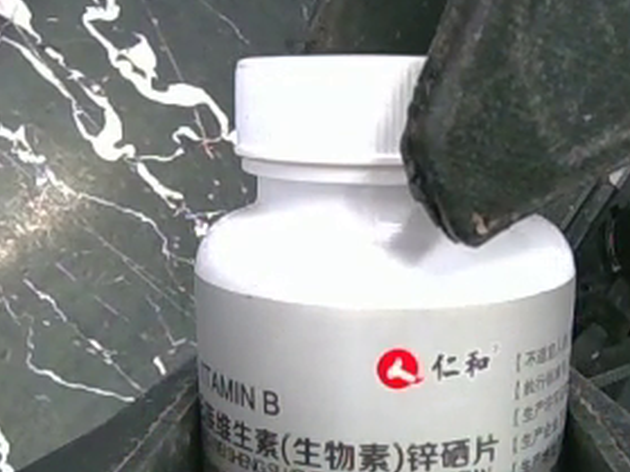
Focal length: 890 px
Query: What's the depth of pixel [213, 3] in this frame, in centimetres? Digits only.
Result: 47.7
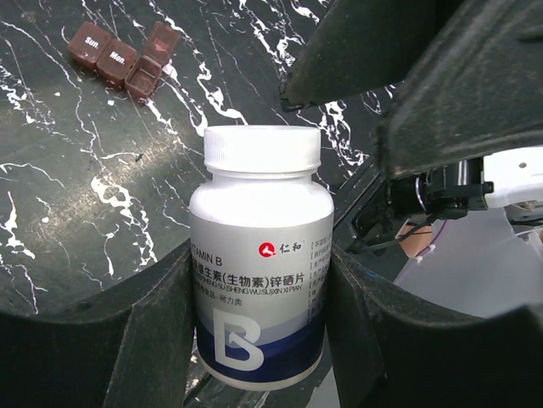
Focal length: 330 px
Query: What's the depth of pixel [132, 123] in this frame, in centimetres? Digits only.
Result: 35.9
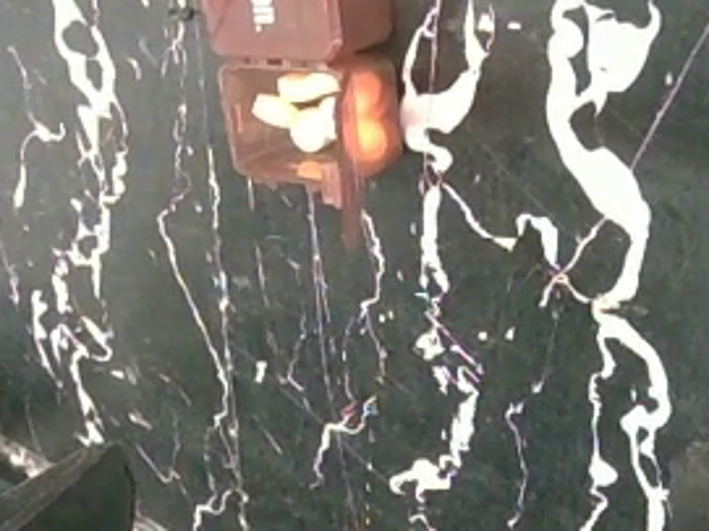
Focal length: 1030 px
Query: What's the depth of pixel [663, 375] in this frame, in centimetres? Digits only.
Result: 21.9
